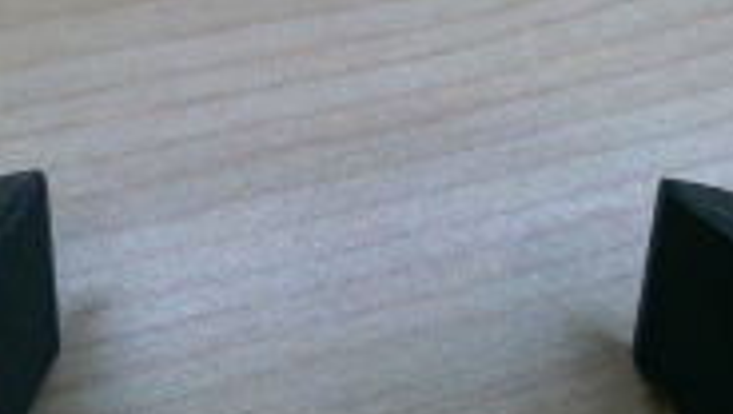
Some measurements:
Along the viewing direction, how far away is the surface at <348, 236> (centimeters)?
Looks like 11.4 cm.
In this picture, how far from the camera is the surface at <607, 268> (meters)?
Roughly 0.117 m.
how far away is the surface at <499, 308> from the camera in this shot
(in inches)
About 4.4 in.
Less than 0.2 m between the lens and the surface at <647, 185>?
yes
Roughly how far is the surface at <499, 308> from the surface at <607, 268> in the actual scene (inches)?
It comes to 0.6 in.
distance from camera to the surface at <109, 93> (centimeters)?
It's about 12.0 cm away.
